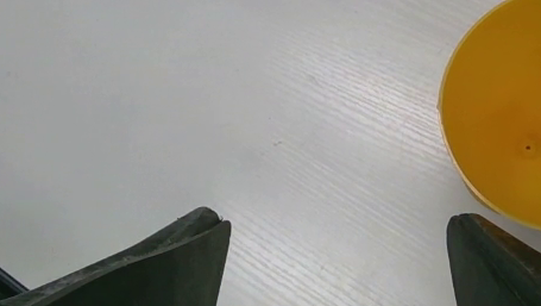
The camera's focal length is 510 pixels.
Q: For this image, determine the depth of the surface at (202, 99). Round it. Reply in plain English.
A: Its depth is about 39 cm.
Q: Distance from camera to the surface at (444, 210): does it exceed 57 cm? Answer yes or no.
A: no
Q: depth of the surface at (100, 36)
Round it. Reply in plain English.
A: The depth is 43 cm.
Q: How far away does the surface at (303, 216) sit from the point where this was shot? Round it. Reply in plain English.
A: 35 cm, roughly.
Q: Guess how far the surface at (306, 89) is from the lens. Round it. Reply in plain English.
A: Maybe 36 cm.
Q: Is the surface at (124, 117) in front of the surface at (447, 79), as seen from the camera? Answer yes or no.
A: no
